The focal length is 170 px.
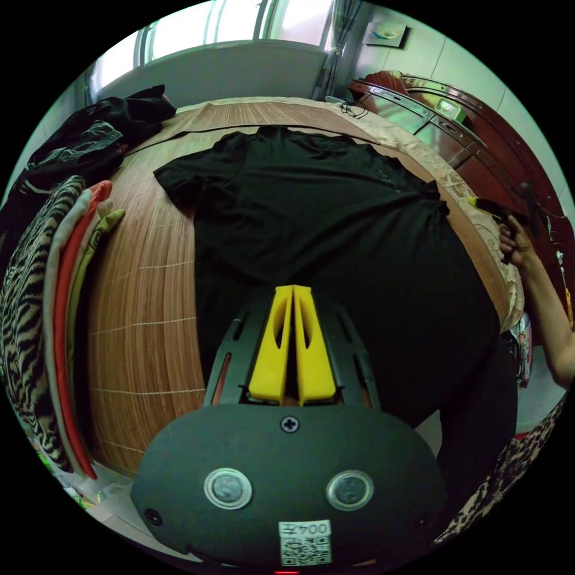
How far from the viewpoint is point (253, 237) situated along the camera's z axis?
0.651ft

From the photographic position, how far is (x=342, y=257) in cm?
20.4

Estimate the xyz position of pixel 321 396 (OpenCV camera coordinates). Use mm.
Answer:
(14, 42, 60)

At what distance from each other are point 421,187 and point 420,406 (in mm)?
567

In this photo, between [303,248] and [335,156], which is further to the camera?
[335,156]

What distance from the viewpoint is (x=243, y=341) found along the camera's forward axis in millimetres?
80

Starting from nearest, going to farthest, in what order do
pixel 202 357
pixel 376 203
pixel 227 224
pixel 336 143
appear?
pixel 202 357
pixel 227 224
pixel 376 203
pixel 336 143

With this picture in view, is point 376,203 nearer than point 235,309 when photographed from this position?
No

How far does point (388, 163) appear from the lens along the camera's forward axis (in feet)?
1.24

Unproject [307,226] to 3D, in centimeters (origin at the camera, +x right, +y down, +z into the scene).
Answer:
(2.5, -8.8, 21.6)

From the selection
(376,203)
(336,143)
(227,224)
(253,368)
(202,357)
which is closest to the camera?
(253,368)

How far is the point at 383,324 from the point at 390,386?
0.234 feet

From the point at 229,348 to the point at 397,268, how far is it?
0.773ft

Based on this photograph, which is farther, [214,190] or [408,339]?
[214,190]

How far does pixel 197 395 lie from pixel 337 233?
0.822 feet

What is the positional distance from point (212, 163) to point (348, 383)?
0.40m

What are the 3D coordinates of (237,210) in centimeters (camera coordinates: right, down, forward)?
(-7.1, -11.4, 21.3)

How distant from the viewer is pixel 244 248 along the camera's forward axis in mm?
190

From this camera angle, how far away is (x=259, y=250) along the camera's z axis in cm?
19.2

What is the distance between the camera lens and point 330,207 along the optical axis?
0.24 meters

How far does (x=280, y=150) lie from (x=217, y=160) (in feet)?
0.47

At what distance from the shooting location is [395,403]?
0.14m

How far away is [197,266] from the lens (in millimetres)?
175
